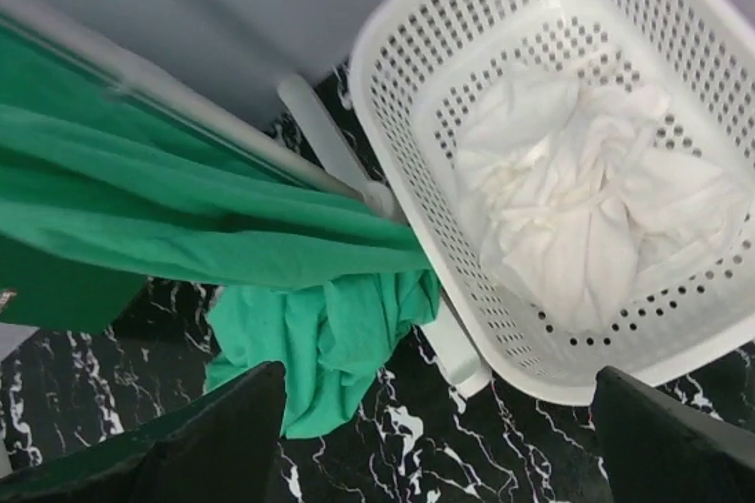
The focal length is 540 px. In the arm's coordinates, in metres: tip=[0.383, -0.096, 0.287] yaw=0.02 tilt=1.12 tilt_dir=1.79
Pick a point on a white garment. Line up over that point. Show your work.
White garment: pixel (583, 218)
Where the gripper would land: (566, 401)
Error right in the image ≈ 0.012 m
Error up in the image ≈ 0.129 m
Image right, in the arm's axes = (cos(yaw), sin(yaw)) = (cos(0.02), sin(0.02)) = (1.000, 0.020)
Image up, in the arm's axes = (-sin(yaw), cos(yaw)) = (-0.020, 1.000)
Move = error right × image right + error up × image up = 0.012 × (1.000, 0.020) + 0.129 × (-0.020, 1.000) = (0.009, 0.129) m
Goal = tip + move = (0.383, -0.096) + (0.009, 0.129) = (0.392, 0.033) m
Distance to move = √(0.009² + 0.129²) = 0.129 m
Lined up to begin with (within 0.02 m)? 0.129 ≥ 0.02, so no
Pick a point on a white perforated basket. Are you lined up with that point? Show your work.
White perforated basket: pixel (449, 32)
Where the gripper would land: (566, 401)
Error right in the image ≈ -0.090 m
Error up in the image ≈ 0.318 m
Image right, in the arm's axes = (cos(yaw), sin(yaw)) = (cos(0.02), sin(0.02)) = (1.000, 0.020)
Image up, in the arm's axes = (-sin(yaw), cos(yaw)) = (-0.020, 1.000)
Move = error right × image right + error up × image up = -0.090 × (1.000, 0.020) + 0.318 × (-0.020, 1.000) = (-0.096, 0.316) m
Goal = tip + move = (0.383, -0.096) + (-0.096, 0.316) = (0.287, 0.220) m
Distance to move = √((-0.096)² + 0.316²) = 0.330 m
Lined up (within 0.02 m)? 0.330 ≥ 0.02, so no
